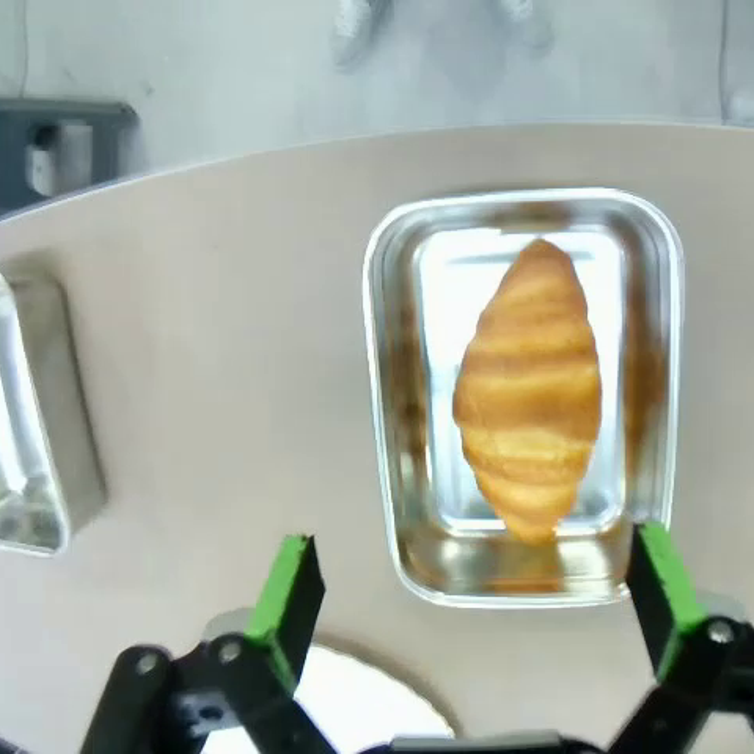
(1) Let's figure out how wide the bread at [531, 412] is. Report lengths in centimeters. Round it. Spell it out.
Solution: Six centimetres.
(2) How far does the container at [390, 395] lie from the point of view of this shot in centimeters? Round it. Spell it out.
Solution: Twenty-four centimetres.
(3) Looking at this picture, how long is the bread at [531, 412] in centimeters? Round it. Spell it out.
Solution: Fourteen centimetres.
